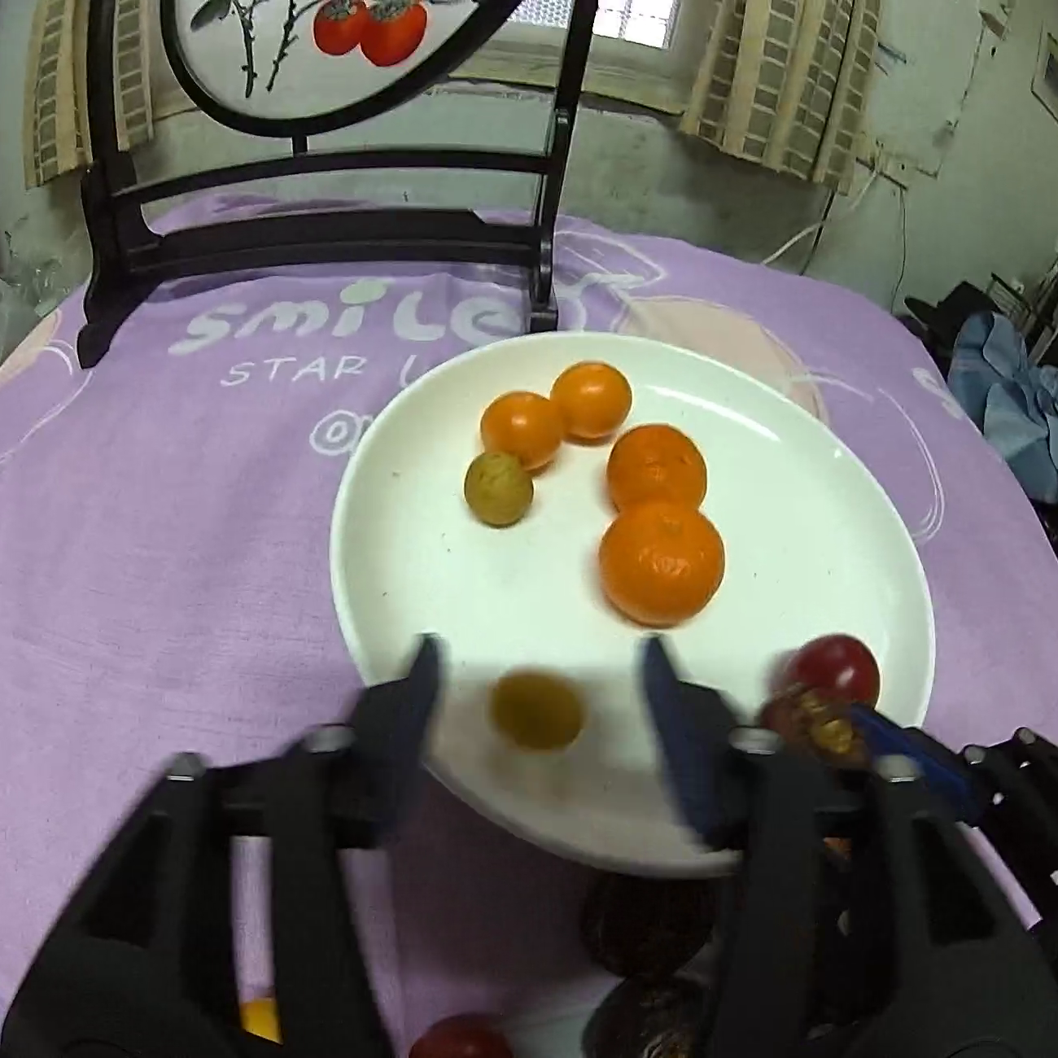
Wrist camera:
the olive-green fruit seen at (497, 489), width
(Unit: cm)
2.7cm or so.
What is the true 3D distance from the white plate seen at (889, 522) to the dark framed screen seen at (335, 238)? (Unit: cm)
Estimated: 38.5cm.
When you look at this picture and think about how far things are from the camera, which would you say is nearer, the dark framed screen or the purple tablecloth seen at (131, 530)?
The purple tablecloth is closer to the camera.
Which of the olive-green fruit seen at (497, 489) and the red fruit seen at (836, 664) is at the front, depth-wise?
The red fruit, it seems.
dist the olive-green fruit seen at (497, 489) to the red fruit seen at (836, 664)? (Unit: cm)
My estimate is 14.0cm.
